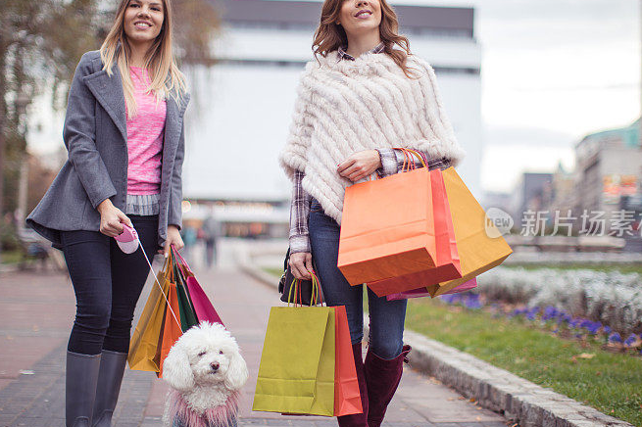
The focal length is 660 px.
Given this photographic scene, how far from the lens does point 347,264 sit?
89.1 inches

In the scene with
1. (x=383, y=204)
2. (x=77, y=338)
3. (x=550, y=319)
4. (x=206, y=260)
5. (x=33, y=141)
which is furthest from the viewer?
(x=206, y=260)

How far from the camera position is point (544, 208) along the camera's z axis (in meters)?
8.84

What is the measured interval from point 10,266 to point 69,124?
1512 cm

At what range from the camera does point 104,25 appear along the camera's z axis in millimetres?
14418

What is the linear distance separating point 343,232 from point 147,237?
1.05 meters

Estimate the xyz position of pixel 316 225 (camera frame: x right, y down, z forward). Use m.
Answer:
(-0.02, 0.05, 2.61)

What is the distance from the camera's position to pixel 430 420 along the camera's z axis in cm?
398

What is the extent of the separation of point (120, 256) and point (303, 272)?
0.87 metres

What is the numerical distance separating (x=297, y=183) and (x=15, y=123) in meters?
13.4

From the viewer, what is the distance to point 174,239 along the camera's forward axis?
294cm

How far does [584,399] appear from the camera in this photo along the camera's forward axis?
3826mm

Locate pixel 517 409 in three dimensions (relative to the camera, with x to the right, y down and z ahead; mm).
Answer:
(1139, 1142, 3846)

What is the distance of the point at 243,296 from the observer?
11.7 m

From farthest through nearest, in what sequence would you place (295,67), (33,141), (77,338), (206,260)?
(295,67) → (206,260) → (33,141) → (77,338)

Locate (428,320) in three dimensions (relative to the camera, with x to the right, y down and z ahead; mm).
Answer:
(1251, 1247, 7681)

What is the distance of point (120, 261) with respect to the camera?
9.46 feet

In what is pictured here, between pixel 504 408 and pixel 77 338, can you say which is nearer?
pixel 77 338

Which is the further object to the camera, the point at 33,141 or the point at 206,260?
the point at 206,260

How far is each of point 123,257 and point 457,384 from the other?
2.86 meters

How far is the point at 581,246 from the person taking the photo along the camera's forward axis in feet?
56.4

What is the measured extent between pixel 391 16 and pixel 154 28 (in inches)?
41.7
